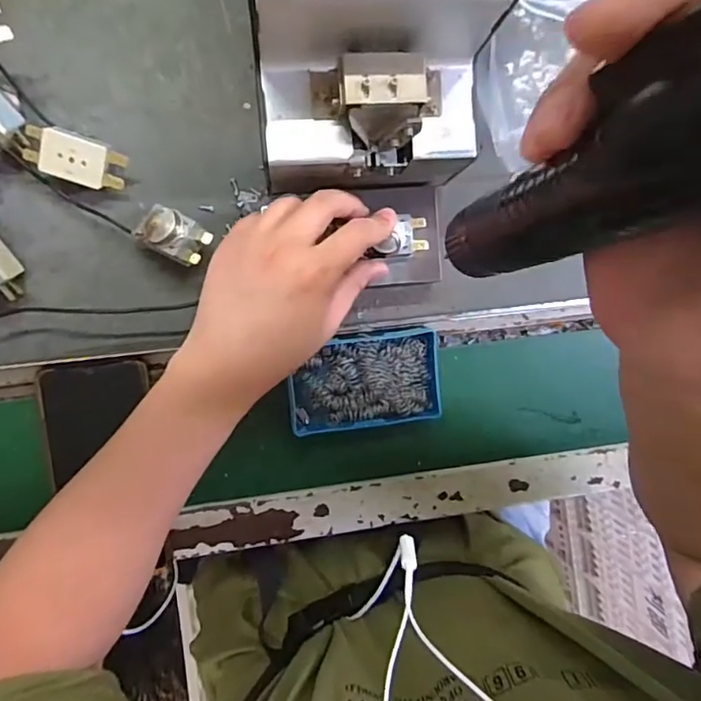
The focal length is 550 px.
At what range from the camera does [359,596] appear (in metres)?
0.41

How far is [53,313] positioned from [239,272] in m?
0.15

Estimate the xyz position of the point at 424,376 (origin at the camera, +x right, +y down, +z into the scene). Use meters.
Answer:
(0.057, 0.020, 0.424)

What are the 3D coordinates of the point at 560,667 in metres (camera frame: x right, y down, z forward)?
(0.124, 0.187, 0.323)

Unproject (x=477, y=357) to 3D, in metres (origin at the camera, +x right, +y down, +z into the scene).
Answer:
(0.104, 0.006, 0.449)

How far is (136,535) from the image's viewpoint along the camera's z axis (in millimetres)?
322

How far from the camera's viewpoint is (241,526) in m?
0.43

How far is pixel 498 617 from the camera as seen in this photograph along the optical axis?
1.214ft

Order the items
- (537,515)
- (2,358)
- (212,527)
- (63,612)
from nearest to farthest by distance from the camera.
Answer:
(63,612)
(2,358)
(212,527)
(537,515)

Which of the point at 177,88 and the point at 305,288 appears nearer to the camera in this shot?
the point at 305,288

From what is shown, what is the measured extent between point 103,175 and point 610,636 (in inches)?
17.18

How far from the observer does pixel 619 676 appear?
12.17 inches

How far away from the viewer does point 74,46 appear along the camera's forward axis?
36.3 cm

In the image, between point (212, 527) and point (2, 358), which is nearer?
point (2, 358)

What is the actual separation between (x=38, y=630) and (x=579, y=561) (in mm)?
881

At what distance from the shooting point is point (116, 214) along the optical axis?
1.214 feet

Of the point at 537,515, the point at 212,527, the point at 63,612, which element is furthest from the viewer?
the point at 537,515

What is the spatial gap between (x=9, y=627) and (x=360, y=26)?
0.38m

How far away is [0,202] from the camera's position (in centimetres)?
36.5

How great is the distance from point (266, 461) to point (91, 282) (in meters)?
0.18

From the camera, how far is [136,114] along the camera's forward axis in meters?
0.37

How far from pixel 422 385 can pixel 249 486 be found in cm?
15.9

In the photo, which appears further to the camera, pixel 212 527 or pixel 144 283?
pixel 212 527
